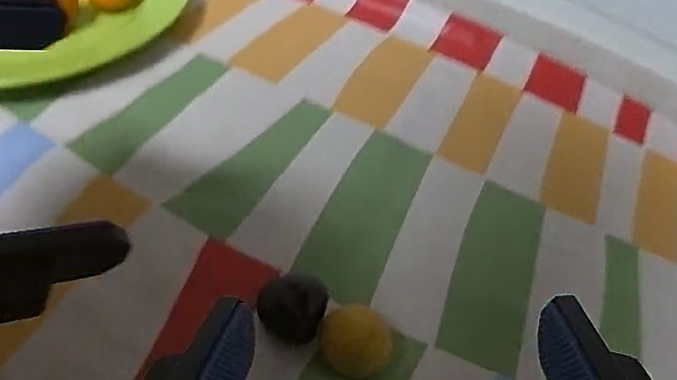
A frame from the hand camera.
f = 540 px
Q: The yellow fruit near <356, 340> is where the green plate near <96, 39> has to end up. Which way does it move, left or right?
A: Right
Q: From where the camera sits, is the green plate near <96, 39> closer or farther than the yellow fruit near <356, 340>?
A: Farther
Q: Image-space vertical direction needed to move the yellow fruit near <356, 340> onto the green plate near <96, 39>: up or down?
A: Up
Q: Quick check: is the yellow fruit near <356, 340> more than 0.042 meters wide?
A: No
